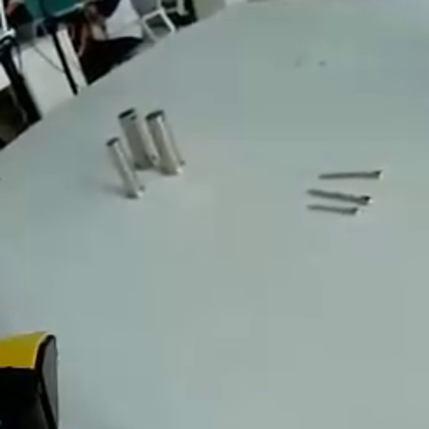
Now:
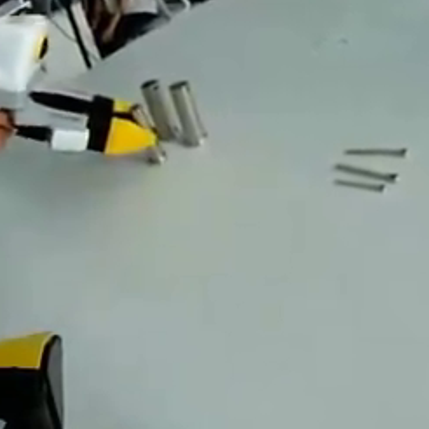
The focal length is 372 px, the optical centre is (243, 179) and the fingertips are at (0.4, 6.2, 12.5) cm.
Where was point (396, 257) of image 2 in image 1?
[372, 278]
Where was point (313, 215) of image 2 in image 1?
[288, 240]
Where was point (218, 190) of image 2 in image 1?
[196, 218]
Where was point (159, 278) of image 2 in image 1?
[140, 305]
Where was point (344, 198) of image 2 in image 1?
[321, 221]
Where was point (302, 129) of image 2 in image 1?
[278, 155]
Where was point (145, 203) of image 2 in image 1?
[126, 232]
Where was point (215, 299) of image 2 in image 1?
[194, 324]
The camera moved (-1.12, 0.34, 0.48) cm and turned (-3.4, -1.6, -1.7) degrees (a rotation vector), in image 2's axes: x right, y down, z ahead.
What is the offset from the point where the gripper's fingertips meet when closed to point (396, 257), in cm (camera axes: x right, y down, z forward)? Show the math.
In image 1: (372, 278)
Lens distortion: too large to triangulate
Depth by eye ≈ 22.1 cm
Right of the camera ≈ 9.8 cm
Down from the camera ≈ 5.0 cm
Offset = (right, down, depth) - fingertips = (9.8, 5.0, 22.1) - (0.4, 6.2, 12.5) = (9.4, -1.2, 9.6) cm
Between the fingers? no
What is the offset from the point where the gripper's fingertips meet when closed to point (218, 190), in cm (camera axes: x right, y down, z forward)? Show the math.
In image 1: (196, 218)
Lens distortion: too large to triangulate
Depth by eye ≈ 30.7 cm
Right of the camera = (x - centre x) * depth / focal length = (218 - 243) * 30.7 / 372 = -2.1 cm
Down from the camera = (y - centre y) * depth / focal length = (190 - 179) * 30.7 / 372 = 0.9 cm
Offset = (right, down, depth) - fingertips = (-2.1, 0.9, 30.7) - (0.4, 6.2, 12.5) = (-2.5, -5.3, 18.2) cm
Between the fingers? no
